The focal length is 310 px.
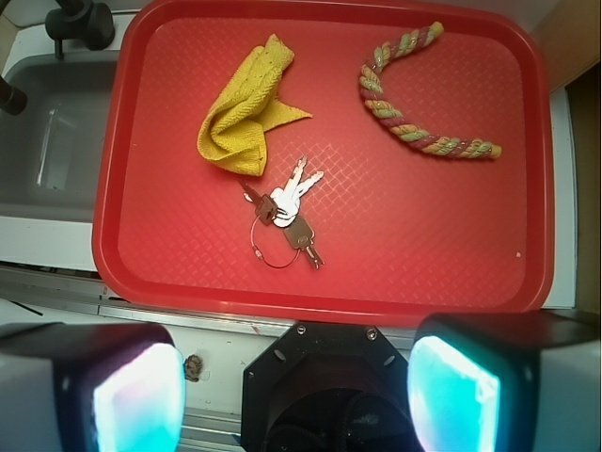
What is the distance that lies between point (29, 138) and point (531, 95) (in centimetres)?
49.7

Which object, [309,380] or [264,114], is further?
[264,114]

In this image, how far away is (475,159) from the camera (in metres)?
0.266

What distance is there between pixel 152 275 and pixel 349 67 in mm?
257

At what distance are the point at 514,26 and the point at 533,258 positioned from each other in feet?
0.720

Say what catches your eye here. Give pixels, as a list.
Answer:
- thin ring (270, 244)

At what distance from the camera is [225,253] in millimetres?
270

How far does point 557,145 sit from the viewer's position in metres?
0.268

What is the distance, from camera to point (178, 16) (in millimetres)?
290

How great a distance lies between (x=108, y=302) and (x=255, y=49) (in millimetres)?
263

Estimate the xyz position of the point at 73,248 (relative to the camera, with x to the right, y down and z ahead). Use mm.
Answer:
(-199, 16, 281)

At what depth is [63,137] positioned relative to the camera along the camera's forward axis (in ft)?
0.982

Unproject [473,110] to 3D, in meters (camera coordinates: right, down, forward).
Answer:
(0.169, -0.108, 0.270)

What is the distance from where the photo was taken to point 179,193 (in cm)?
27.6

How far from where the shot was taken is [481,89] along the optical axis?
271 mm

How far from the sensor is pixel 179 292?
0.263m

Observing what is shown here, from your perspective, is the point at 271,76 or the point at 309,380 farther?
the point at 271,76
